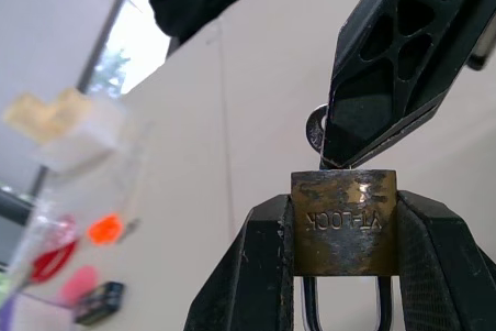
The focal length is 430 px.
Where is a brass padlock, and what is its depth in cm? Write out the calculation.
Position in the image: (344, 207)
Edges: (343, 169), (346, 275)
Span in the image = √((346 - 343)² + (275 - 169)²) = 106 px
Real span ≈ 2.3 cm
Distance from the camera = focal length · real span / span in the image = 430 · 2.3 / 106 = 9.3 cm
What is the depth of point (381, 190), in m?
0.096
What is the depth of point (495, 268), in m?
0.068
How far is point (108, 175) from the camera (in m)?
0.533
